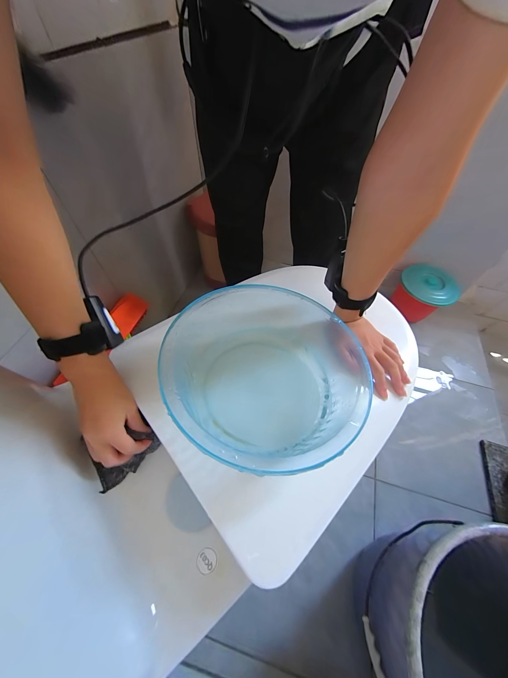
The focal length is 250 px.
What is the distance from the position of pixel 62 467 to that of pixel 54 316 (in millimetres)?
490

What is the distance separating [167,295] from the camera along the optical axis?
898 millimetres

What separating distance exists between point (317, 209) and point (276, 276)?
16.6 cm

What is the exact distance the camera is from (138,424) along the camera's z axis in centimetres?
31.7

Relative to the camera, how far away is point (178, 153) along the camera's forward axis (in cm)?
73.1

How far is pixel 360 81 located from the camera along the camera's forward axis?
368 millimetres

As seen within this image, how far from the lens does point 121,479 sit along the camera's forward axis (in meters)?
0.322

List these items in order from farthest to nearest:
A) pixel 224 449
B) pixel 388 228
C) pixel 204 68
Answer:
pixel 204 68, pixel 388 228, pixel 224 449

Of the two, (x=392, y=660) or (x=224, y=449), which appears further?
(x=392, y=660)

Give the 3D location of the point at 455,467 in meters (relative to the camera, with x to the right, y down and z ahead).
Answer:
(0.617, 0.396, 0.756)

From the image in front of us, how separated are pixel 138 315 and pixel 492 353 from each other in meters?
1.524

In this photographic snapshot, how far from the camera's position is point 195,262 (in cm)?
109.5

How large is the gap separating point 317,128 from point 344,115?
4.8cm

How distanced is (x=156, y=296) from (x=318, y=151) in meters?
0.635

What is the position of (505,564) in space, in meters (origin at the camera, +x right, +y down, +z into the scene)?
(0.452, 0.405, 0.443)

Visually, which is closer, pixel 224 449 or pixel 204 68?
pixel 224 449

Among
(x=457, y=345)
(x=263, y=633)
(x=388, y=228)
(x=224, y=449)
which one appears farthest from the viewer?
(x=457, y=345)

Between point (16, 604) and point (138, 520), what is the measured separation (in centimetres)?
35.9

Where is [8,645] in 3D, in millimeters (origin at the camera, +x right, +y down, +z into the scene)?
(-386, 481, 387)

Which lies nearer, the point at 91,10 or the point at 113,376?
the point at 113,376

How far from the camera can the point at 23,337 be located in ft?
1.537

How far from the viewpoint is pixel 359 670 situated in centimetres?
49.3

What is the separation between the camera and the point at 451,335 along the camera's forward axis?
41.44 inches
